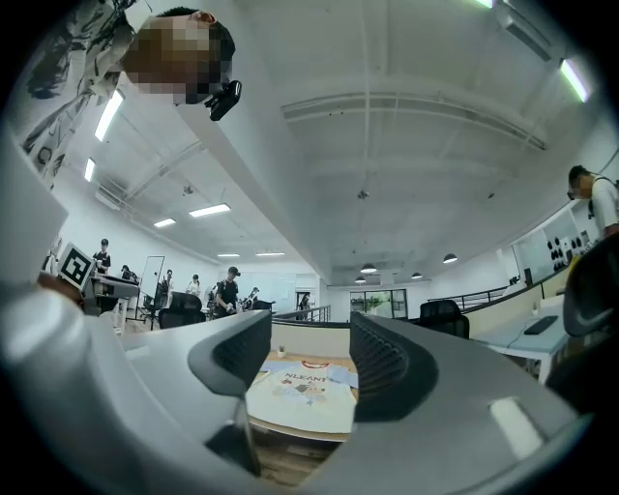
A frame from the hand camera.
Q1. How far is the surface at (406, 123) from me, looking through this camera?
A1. 166.5cm

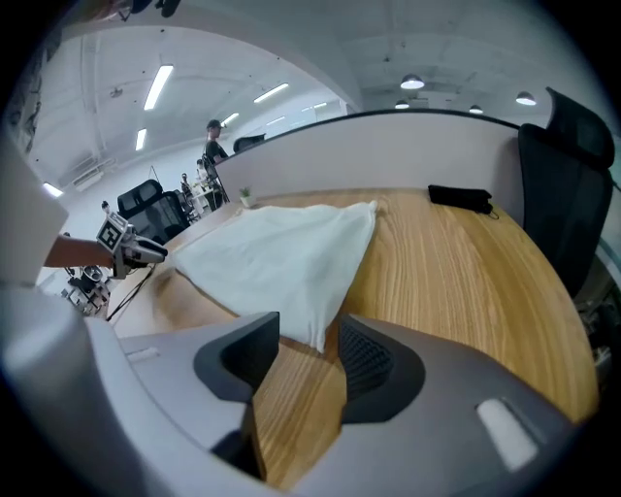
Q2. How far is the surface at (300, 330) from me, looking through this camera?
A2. 13.7cm

